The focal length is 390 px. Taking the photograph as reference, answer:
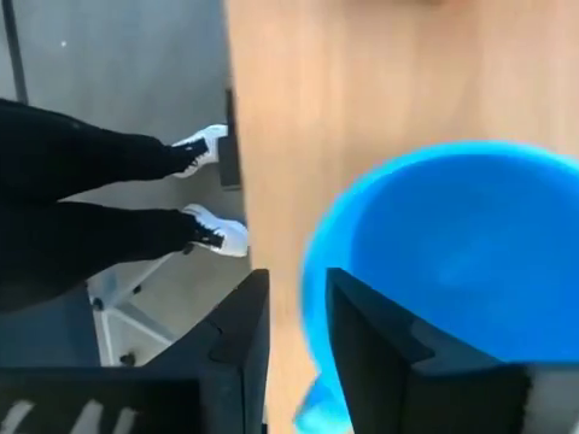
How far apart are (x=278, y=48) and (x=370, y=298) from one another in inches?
6.10

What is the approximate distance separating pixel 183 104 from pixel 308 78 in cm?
110.5

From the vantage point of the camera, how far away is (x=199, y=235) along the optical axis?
1.13m

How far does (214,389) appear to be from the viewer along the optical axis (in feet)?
0.12

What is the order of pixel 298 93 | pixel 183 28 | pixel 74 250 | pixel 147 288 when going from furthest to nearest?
1. pixel 147 288
2. pixel 183 28
3. pixel 74 250
4. pixel 298 93

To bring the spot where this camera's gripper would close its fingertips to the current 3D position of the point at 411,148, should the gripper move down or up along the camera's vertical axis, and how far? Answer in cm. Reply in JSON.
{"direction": "up", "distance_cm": 5.0}

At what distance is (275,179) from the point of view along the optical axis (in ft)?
0.69

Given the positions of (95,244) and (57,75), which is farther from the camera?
(57,75)

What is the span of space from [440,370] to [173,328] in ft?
4.57

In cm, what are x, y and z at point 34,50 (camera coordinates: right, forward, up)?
(-95.6, 139.7, 62.6)

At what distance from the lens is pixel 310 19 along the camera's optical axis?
0.630 feet

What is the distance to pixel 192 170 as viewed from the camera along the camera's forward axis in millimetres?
1145

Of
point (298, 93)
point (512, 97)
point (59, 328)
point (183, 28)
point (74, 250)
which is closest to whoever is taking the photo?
point (512, 97)

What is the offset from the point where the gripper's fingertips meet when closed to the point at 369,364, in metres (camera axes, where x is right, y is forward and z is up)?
(0.012, -0.034, -0.009)

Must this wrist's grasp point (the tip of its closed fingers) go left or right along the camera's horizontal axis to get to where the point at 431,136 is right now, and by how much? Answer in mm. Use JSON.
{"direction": "right", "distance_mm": 60}

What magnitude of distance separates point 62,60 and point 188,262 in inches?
34.11

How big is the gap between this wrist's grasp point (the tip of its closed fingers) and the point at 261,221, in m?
0.11

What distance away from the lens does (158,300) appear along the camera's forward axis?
1337 mm

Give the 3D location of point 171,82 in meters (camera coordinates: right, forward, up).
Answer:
(-0.371, 1.209, 0.423)

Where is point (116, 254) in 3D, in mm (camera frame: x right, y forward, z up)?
(-392, 859, -86)

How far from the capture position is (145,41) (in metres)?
1.22

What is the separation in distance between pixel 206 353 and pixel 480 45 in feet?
0.56

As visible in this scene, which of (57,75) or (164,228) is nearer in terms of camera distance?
(164,228)

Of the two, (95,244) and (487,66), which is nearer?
(487,66)

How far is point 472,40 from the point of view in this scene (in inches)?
6.68

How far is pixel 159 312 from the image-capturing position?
4.404 feet

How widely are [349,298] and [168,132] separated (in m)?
1.26
